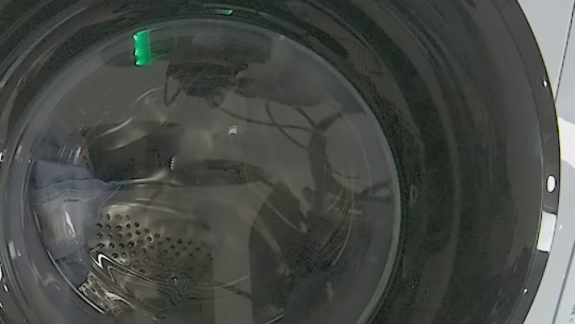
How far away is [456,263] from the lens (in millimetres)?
364

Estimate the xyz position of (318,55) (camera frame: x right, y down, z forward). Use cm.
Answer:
(1.7, -6.3, 34.7)

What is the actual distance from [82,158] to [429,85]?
0.234 m

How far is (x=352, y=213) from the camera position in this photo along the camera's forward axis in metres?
0.383

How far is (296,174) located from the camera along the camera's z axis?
384 millimetres

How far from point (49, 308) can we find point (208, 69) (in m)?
0.223

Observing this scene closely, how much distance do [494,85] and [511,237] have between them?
90 mm

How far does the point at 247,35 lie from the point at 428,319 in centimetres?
21.9

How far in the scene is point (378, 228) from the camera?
1.244 ft

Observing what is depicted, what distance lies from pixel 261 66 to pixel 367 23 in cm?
6.8

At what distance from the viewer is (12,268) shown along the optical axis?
35.6 centimetres

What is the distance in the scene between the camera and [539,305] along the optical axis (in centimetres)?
39.3

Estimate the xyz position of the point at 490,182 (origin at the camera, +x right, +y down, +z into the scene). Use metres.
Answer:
(0.114, 0.014, 0.349)

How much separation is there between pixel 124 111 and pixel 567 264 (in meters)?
0.309

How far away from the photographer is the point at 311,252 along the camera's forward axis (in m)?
0.393

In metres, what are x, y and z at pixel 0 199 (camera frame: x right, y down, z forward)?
(-0.200, 0.024, 0.336)

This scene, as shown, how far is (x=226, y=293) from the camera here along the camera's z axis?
1.317ft

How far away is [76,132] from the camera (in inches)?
14.18
